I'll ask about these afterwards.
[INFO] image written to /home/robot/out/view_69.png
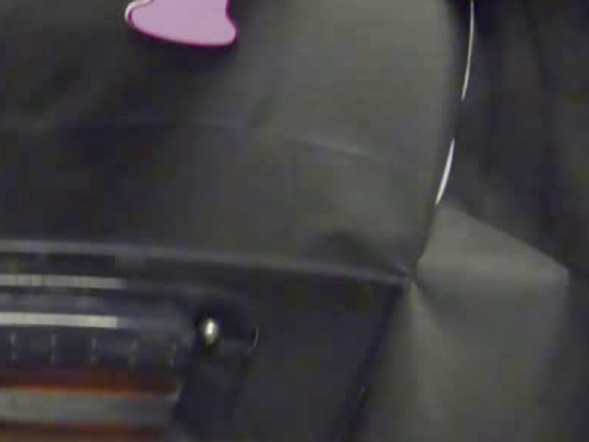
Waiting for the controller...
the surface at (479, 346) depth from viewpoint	22.8 inches
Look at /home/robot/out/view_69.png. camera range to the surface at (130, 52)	21.2 inches
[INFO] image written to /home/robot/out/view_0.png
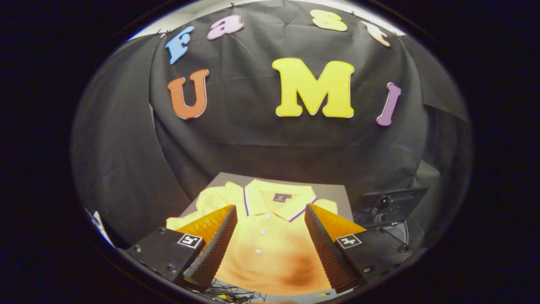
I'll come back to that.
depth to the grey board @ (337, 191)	11.9 inches
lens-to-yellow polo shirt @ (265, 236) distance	7.5 inches
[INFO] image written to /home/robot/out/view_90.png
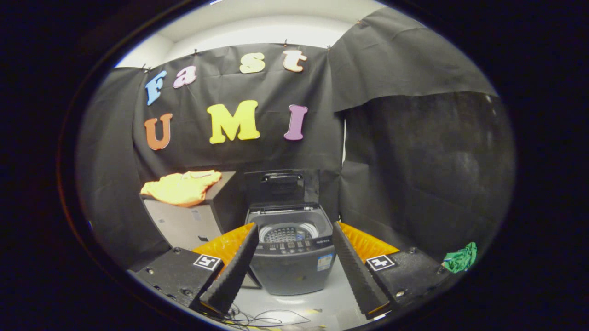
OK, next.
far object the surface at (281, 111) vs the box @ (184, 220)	The surface at (281, 111)
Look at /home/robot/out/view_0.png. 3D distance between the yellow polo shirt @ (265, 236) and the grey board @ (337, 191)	8.4 inches
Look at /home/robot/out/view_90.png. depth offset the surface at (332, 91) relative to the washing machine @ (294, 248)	17.3 inches
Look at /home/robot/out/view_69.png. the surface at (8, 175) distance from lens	20.6 inches
